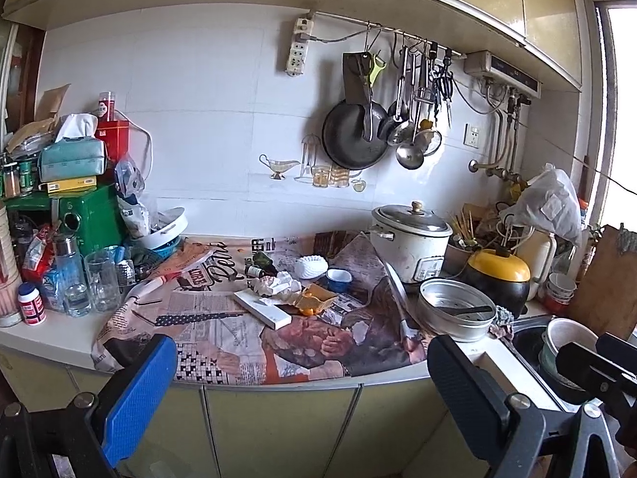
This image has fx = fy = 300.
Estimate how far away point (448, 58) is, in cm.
76.4
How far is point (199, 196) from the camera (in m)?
0.916
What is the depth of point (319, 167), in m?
0.939
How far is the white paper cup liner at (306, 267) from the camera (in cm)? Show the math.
Physical size ≈ 9.3 cm
Edges: (294, 267), (328, 267)
Size in the image = 328 - 294 = 34 px
Depth = focal length * physical size / size in the image = 300 * 9.3 / 34 = 82.1 cm
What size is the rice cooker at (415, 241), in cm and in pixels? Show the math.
Physical size ≈ 25.6 cm
Edges: (381, 205), (441, 270)
Size in the image = sqrt((441 - 381)^2 + (270 - 205)^2) = 88 px
